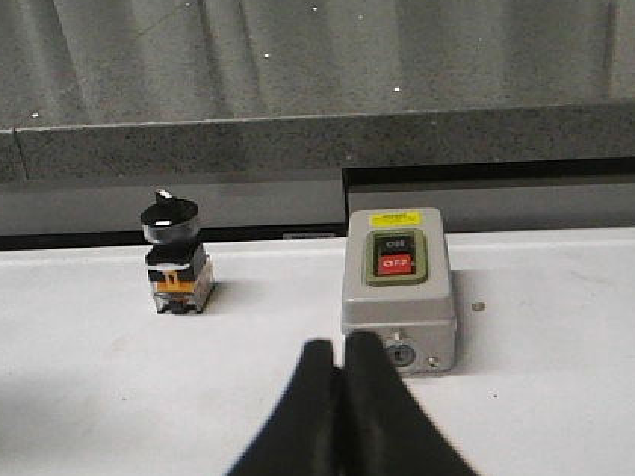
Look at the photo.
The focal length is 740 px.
(1) How far is the surface at column 179, row 360 located from the surface at column 191, row 218?
Solution: 8.2 centimeters.
(2) How far is the surface at column 318, row 408 located from the surface at column 622, row 234?
Solution: 46.1 centimeters.
(3) How far is the surface at column 94, row 349 located from the surface at column 61, row 191?
Solution: 14.4 centimeters.
(4) Which one is closer to the lens, the surface at column 318, row 408 or the surface at column 139, row 91, in this image?
Solution: The surface at column 318, row 408.
(5) Looking at this photo, what's the depth of the surface at column 94, row 349?
Solution: 44.6 centimeters.
